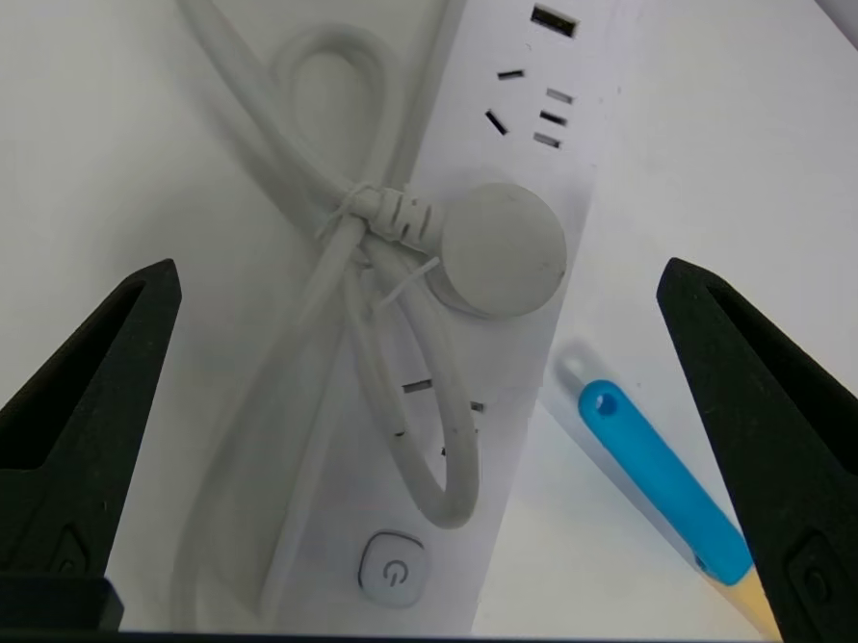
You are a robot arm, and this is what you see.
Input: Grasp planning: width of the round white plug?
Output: Looks like 31 mm.
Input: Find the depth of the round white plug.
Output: Maybe 150 mm.
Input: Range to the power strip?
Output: Approximately 168 mm.
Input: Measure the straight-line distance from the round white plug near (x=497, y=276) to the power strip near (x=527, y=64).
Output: Roughly 62 mm in a straight line.
